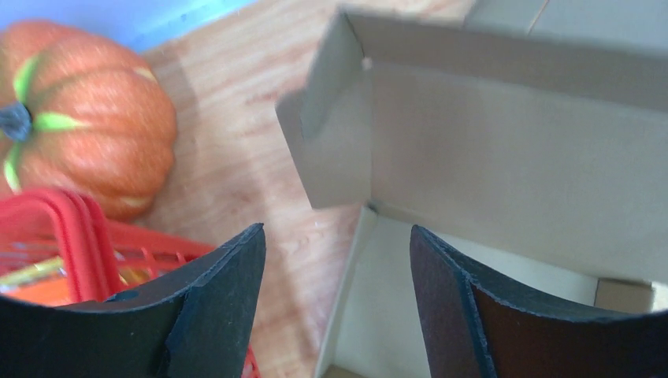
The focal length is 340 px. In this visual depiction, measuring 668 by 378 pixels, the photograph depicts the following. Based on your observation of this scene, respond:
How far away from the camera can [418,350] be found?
1.229 ft

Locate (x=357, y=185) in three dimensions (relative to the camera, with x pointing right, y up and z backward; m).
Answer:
(0.015, 0.006, -0.301)

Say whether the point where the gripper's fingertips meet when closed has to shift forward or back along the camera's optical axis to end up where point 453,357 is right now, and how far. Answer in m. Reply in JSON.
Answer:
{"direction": "back", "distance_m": 0.056}

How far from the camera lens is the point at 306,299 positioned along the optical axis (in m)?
0.394

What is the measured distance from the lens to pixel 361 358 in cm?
38.0

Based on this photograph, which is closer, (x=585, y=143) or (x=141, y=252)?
(x=585, y=143)

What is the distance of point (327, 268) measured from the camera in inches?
15.59

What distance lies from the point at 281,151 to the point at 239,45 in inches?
6.13

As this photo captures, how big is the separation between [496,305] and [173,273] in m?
0.081

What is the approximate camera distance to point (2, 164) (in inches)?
12.03

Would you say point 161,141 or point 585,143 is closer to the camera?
point 585,143

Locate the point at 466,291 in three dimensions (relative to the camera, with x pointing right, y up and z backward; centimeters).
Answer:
(3.2, -2.5, -8.5)

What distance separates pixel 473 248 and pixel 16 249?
1.308 feet

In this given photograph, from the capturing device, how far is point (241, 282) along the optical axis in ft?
0.370

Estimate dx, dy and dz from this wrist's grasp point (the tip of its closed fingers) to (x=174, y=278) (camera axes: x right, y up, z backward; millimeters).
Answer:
(-41, -5, 62)

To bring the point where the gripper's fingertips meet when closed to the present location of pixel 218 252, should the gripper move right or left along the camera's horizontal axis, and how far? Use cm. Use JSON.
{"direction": "left", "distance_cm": 3.7}

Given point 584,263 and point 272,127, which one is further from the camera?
point 272,127

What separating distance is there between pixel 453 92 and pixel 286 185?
0.269 metres

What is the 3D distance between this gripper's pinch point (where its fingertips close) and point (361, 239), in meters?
0.227

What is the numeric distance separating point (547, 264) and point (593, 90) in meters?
0.260

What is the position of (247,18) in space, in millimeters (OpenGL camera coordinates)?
(-122, 229, -445)

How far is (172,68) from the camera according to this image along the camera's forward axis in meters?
0.446

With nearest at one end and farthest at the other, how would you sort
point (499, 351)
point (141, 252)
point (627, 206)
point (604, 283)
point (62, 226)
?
point (499, 351)
point (62, 226)
point (627, 206)
point (141, 252)
point (604, 283)

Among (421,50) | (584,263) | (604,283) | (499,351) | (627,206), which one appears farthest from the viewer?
(604,283)

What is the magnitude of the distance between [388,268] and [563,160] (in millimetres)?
232

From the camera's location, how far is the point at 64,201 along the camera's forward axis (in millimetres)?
180

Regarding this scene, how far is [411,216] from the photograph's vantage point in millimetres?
356
